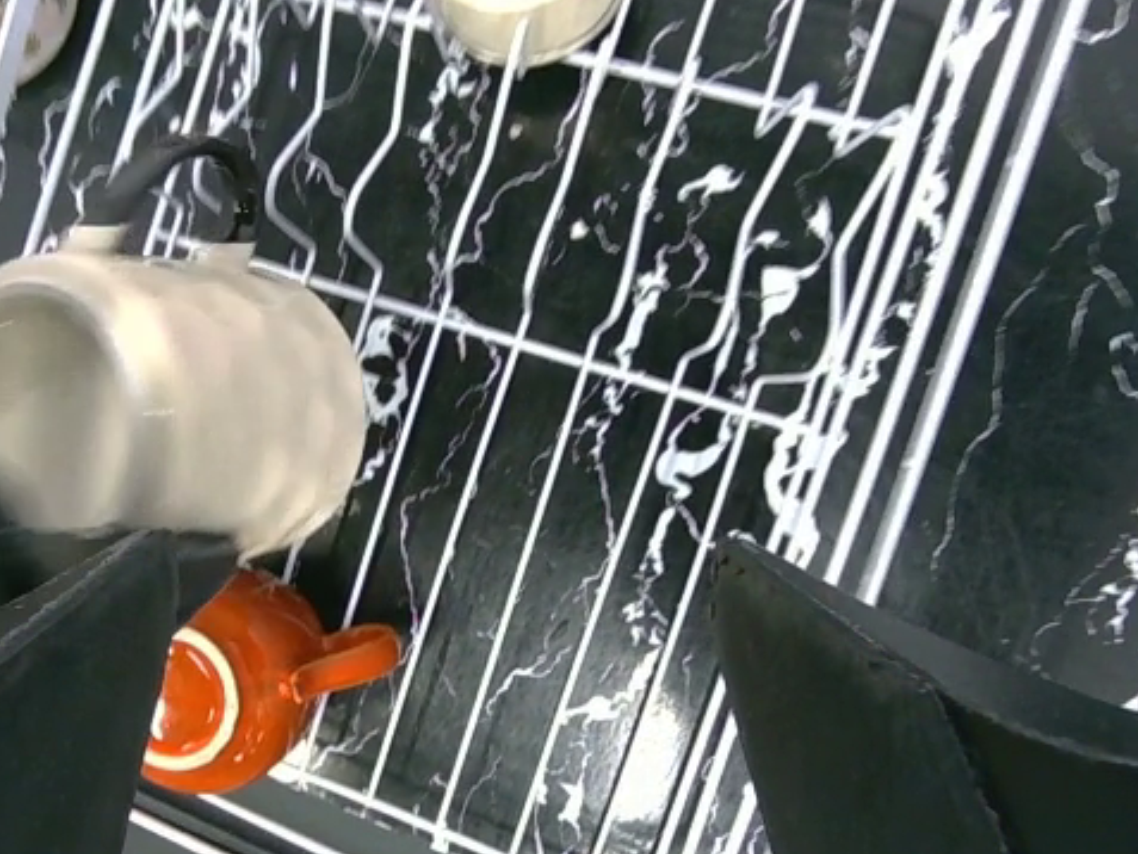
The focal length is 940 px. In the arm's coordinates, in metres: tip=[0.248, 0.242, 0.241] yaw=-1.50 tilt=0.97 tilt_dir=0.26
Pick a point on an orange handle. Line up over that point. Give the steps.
Orange handle: at (361, 657)
Where the gripper would land: (599, 531)
Offset right in the image ~ -0.079 m
Offset up in the image ~ -0.044 m
Image right, in the arm's axes = (cos(yaw), sin(yaw)) = (cos(-1.50), sin(-1.50)) = (0.071, -0.997)
Image up, in the arm's axes = (-sin(yaw), cos(yaw)) = (0.997, 0.071)
Move = offset right * image right + offset up * image up = -0.079 * (0.071, -0.997) + (-0.044) * (0.997, 0.071) = (-0.049, 0.076) m
Target = tip + move = (0.248, 0.242) + (-0.049, 0.076) = (0.199, 0.318) m
Distance to move = sqrt((-0.049)**2 + 0.076**2) = 0.090 m
Lined up before the move (within 0.02 m)? 0.090 >= 0.02, so no
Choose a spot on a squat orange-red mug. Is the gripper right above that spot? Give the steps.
Squat orange-red mug: at (251, 664)
Where the gripper would land: (599, 531)
Offset right in the image ~ -0.110 m
Offset up in the image ~ -0.043 m
Image right, in the arm's axes = (cos(yaw), sin(yaw)) = (cos(-1.50), sin(-1.50)) = (0.071, -0.997)
Image up, in the arm's axes = (-sin(yaw), cos(yaw)) = (0.997, 0.071)
Move = offset right * image right + offset up * image up = -0.110 * (0.071, -0.997) + (-0.043) * (0.997, 0.071) = (-0.051, 0.107) m
Target = tip + move = (0.248, 0.242) + (-0.051, 0.107) = (0.197, 0.349) m
Distance to move = sqrt((-0.051)**2 + 0.107**2) = 0.119 m
Lined up (within 0.02 m)? 0.119 >= 0.02, so no
